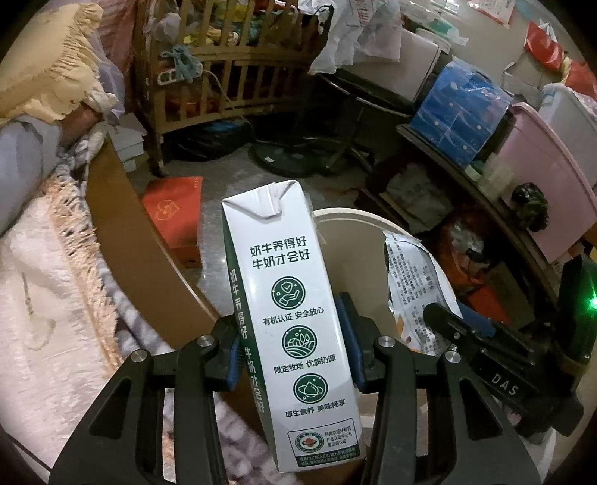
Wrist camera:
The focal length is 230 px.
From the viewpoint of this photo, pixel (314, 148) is 119.0 centimetres away.
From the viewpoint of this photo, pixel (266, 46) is 70.5 centimetres away.
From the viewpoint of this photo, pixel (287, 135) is 114.6 centimetres away.
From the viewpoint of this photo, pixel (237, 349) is 7.7 centimetres away.
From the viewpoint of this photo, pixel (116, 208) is 21.4 centimetres away.
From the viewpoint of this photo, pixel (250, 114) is 96.5 centimetres away.
